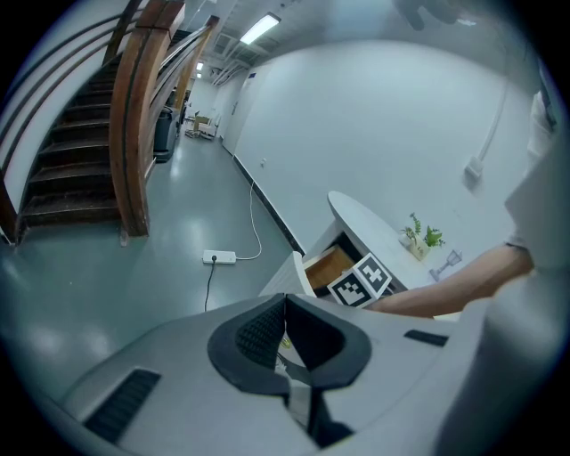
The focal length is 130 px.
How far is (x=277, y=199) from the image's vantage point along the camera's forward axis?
1515mm

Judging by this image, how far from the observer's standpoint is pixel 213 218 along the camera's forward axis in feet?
3.75

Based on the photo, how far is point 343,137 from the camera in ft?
2.88

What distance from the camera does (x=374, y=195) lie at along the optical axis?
2.512ft

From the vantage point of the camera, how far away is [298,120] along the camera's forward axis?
119.1 cm

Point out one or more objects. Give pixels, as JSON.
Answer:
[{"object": "wooden staircase", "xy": [133, 116]}]

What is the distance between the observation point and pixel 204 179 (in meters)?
1.54

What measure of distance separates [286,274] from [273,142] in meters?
1.71

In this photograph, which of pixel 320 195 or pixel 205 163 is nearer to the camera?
pixel 320 195

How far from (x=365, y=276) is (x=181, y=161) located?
2432 millimetres

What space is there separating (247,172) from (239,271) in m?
1.67

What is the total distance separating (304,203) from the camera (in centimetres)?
122.5

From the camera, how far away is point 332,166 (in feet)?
3.21

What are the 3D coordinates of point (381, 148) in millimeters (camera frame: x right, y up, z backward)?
(634, 518, -690)

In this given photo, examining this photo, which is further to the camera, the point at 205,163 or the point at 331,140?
the point at 205,163

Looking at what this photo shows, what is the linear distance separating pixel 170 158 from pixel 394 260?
2.59m

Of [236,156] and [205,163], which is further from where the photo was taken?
[236,156]

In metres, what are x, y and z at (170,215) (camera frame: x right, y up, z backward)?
(-0.958, 0.105, -0.935)
